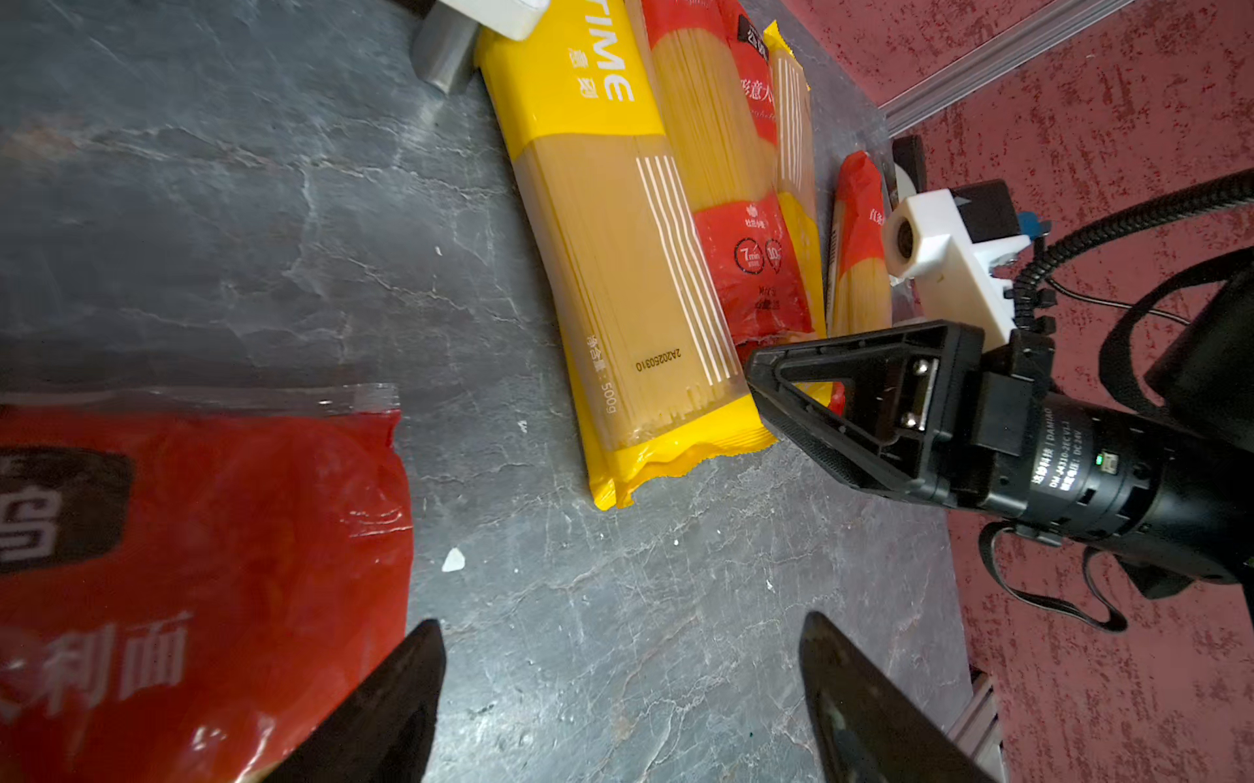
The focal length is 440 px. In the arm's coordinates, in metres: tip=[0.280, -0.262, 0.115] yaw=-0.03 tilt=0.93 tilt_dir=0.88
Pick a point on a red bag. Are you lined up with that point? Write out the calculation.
Red bag: pixel (203, 542)
Going straight down, the gripper lands at: (445, 578)
Offset right in the image ≈ -0.072 m
Offset up in the image ≈ 0.019 m
Image right, in the arm's axes = (cos(yaw), sin(yaw)) = (cos(-0.03), sin(-0.03)) = (1.000, -0.030)
Image up, in the arm's axes = (-sin(yaw), cos(yaw)) = (0.030, 1.000)
Move = offset right × image right + offset up × image up = -0.072 × (1.000, -0.030) + 0.019 × (0.030, 1.000) = (-0.071, 0.021) m
New position = tip + move = (0.280, -0.262) + (-0.071, 0.021) = (0.209, -0.241) m
Length of the move = √((-0.071)² + 0.021²) = 0.074 m
Lined up (within 0.02 m)? 0.074 ≥ 0.02, so no
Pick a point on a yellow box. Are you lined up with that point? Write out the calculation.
Yellow box: pixel (631, 284)
Going straight down, the gripper lands at: (445, 578)
Offset right in the image ≈ 0.057 m
Offset up in the image ≈ 0.116 m
Image right, in the arm's axes = (cos(yaw), sin(yaw)) = (cos(-0.03), sin(-0.03)) = (1.000, -0.030)
Image up, in the arm's axes = (-sin(yaw), cos(yaw)) = (0.030, 1.000)
Move = offset right × image right + offset up × image up = 0.057 × (1.000, -0.030) + 0.116 × (0.030, 1.000) = (0.060, 0.114) m
New position = tip + move = (0.280, -0.262) + (0.060, 0.114) = (0.340, -0.148) m
Length of the move = √(0.060² + 0.114²) = 0.129 m
Lined up (within 0.02 m)? 0.129 ≥ 0.02, so no
